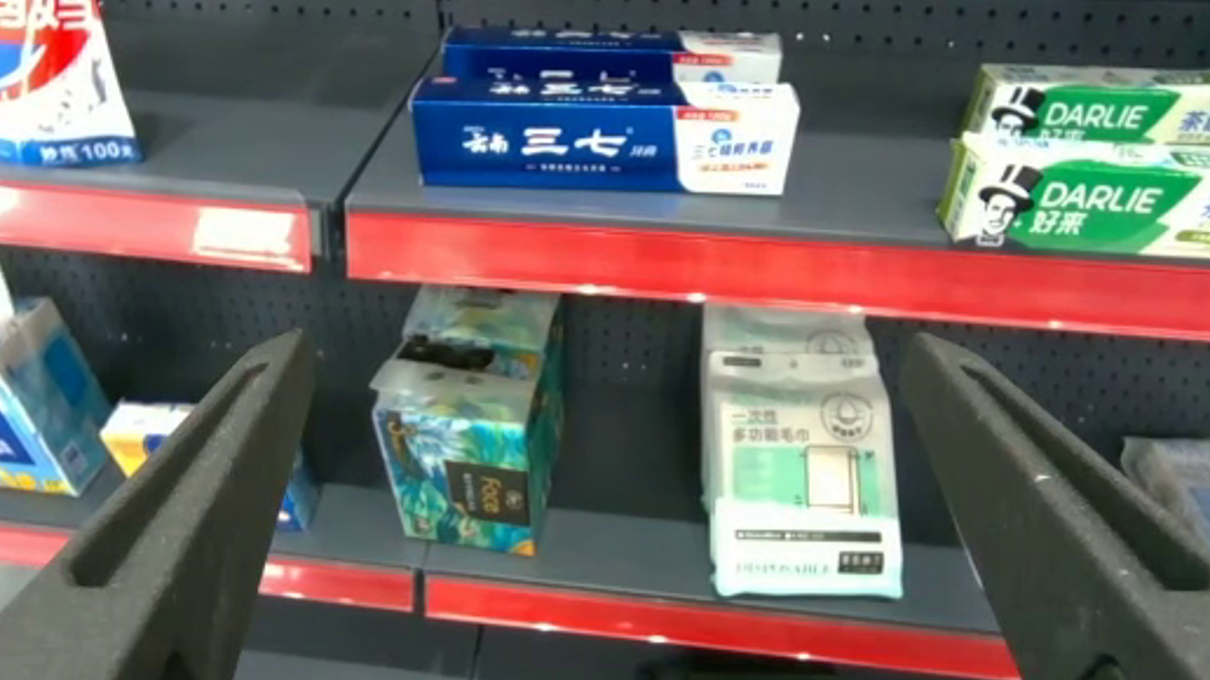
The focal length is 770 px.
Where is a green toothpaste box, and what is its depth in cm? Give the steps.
Location: (1204, 202)
Edges: (1121, 251), (1126, 145)
Size in the image = √((1126 - 1121)² + (251 - 145)²) = 106 px
Real size ≈ 5.7 cm
Distance from the camera = focal length × real size / size in the image = 770 × 5.7 / 106 = 41.4 cm
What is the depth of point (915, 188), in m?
0.48
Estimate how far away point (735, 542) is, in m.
0.71
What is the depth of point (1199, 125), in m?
0.48
